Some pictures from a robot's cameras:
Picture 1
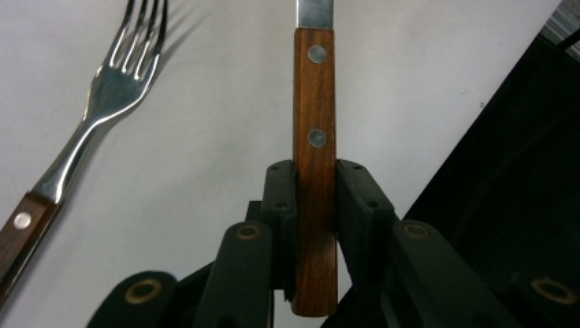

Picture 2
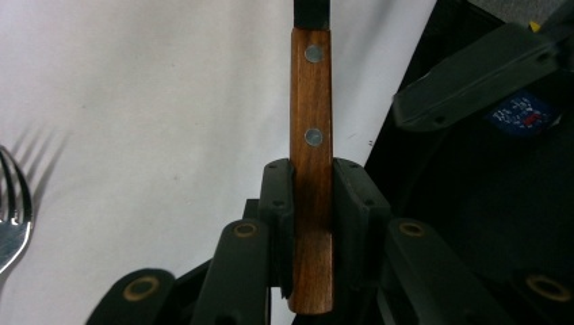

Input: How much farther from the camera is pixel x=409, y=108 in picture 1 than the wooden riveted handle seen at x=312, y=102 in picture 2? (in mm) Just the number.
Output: 72
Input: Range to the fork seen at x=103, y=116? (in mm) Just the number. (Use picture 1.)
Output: 136
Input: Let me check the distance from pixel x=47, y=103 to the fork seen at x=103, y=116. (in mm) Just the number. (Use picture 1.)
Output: 26
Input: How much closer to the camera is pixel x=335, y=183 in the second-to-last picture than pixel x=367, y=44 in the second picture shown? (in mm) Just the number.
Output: 79
